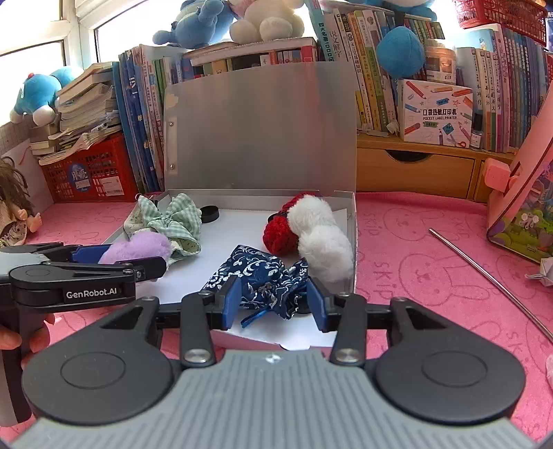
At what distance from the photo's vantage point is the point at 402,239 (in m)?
0.293

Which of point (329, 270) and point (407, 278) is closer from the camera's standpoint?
point (329, 270)

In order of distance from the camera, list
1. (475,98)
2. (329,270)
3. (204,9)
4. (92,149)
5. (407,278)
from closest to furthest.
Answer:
(329,270) → (407,278) → (475,98) → (204,9) → (92,149)

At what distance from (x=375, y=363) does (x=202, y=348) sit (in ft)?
0.147

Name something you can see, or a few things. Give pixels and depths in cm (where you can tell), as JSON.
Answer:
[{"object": "pink case", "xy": [525, 193]}, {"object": "metal rod", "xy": [493, 281]}, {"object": "doll", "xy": [15, 203]}, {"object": "dark blue patterned pouch", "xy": [263, 276], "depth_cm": 21.2}]

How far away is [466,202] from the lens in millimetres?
320

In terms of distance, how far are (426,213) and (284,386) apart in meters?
0.364

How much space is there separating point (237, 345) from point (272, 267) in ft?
0.244

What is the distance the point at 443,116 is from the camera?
11.79 inches

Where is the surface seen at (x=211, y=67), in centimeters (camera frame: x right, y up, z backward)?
(-10.7, 25.9, -37.0)

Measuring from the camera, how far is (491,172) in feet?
0.826

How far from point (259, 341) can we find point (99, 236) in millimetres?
355

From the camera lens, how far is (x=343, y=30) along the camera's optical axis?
321mm

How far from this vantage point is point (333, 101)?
1.045ft

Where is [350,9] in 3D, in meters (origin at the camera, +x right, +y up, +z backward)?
(0.124, 0.346, -0.301)

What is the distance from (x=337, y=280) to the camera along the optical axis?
0.715ft

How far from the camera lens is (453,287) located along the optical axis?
0.214m

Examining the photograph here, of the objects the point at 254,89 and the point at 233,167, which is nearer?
the point at 254,89
